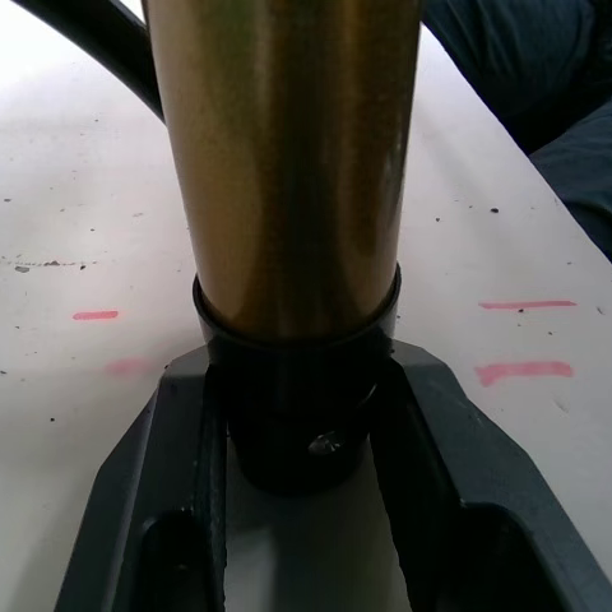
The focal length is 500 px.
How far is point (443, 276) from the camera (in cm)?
13.4
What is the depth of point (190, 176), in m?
0.059
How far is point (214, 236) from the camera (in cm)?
6.1
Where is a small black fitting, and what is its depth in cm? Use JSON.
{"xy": [296, 404], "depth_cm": 7.3}
